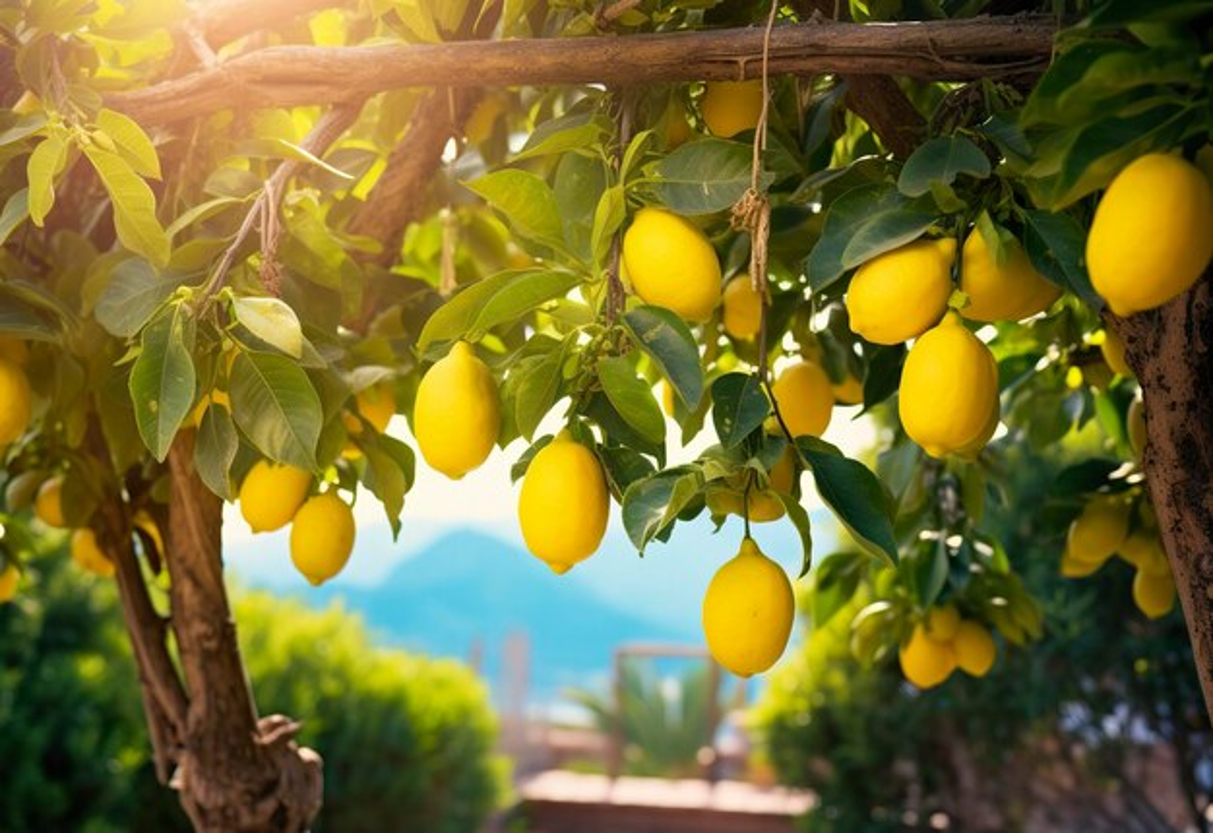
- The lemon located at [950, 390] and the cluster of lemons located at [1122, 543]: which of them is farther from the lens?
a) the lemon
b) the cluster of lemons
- b) the cluster of lemons
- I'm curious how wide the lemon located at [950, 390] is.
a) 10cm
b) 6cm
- b) 6cm
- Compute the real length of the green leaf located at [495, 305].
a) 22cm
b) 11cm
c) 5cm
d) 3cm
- b) 11cm
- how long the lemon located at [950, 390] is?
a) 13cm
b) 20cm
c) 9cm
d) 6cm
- c) 9cm
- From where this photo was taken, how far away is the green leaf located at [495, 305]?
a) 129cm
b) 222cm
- a) 129cm
